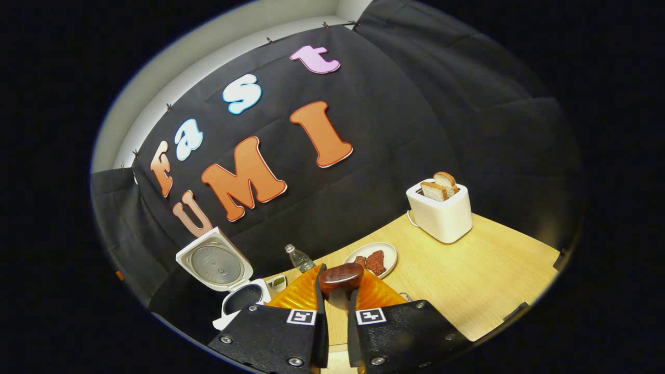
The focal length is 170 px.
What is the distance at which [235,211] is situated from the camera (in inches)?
26.49

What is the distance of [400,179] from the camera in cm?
69.9

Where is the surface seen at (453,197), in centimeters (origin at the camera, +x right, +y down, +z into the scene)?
(30.8, 1.8, 35.2)

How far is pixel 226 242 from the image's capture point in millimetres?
419

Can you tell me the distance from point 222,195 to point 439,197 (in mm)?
847

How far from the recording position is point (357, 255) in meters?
0.581

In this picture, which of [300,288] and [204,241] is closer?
[300,288]

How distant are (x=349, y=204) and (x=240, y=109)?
0.697 m

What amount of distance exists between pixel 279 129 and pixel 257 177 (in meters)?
0.246

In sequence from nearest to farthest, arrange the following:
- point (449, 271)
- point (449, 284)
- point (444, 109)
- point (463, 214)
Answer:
1. point (449, 284)
2. point (449, 271)
3. point (463, 214)
4. point (444, 109)

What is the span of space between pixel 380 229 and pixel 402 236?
0.135m

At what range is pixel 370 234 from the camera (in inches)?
27.57

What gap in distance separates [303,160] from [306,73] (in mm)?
472

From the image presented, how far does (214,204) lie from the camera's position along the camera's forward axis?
2.159ft

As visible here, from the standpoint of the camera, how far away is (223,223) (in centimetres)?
68.7

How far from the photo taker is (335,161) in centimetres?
66.7

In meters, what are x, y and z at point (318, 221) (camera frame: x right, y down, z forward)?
(-0.069, 0.150, 0.717)

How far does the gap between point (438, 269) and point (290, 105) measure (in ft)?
2.746

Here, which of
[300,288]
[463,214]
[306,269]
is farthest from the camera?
[306,269]

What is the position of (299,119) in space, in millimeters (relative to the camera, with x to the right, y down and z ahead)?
(-143, -334, 616)

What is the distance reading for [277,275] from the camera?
2.422 feet

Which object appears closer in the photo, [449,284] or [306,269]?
[449,284]

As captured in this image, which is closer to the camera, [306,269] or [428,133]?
[306,269]
